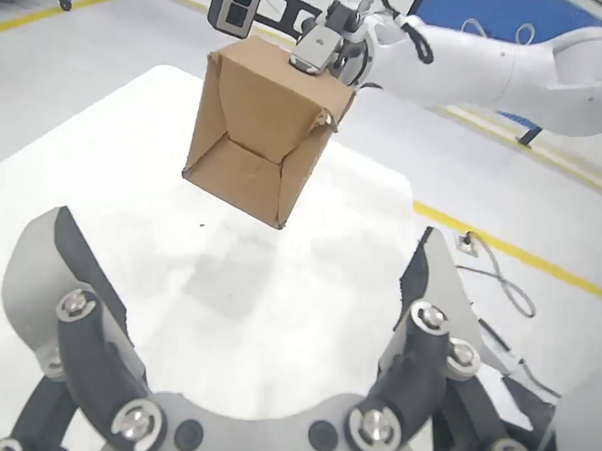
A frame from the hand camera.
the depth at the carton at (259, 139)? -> Roughly 18.4 cm.
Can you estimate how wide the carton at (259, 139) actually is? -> Maybe 7.5 cm.
